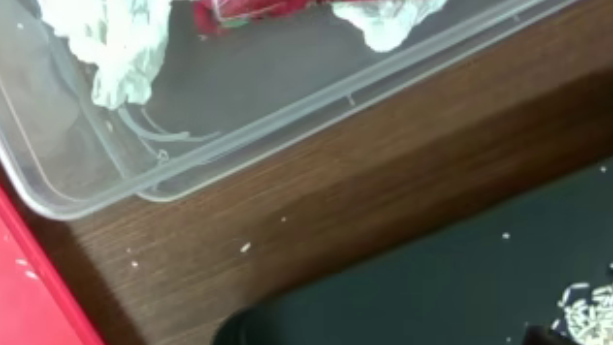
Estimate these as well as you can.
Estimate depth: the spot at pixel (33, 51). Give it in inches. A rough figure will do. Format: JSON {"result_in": 11}
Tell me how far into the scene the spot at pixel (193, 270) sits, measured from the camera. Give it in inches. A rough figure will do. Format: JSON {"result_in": 12}
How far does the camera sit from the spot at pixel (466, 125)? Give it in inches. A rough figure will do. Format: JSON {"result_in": 12}
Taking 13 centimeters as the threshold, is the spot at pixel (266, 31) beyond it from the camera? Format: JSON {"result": true}
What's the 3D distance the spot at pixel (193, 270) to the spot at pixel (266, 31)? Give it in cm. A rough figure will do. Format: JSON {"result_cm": 12}
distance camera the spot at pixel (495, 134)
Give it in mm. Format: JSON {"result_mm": 311}
